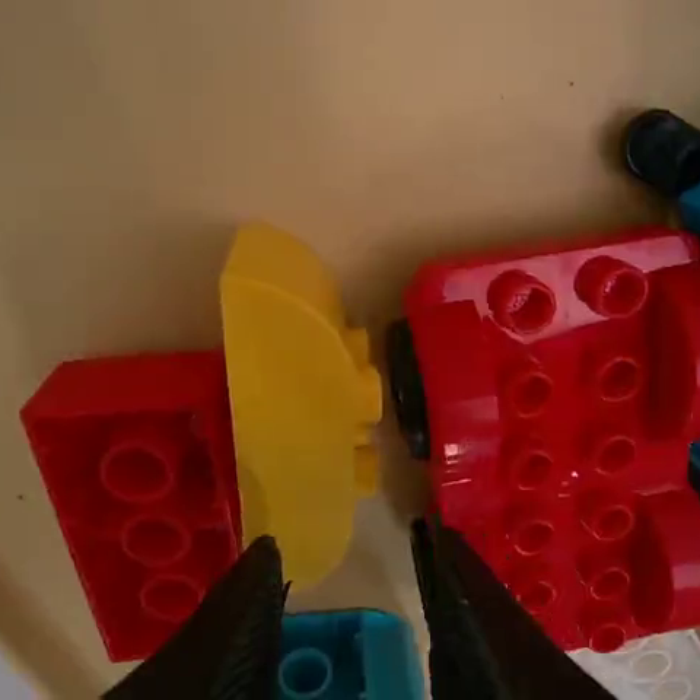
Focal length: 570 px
Query: Suppose the robot wants the red block at pixel 145,509 dead centre in its view. Should it rotate the camera right or left?
Result: left
Query: Suppose a detector swapped the horizontal pixel positions of the curved yellow block at pixel 293,409 and the red block at pixel 145,509, with x growing rightward. Would the x-value it gives the red block at pixel 145,509 be too large or too small?
Result: too large
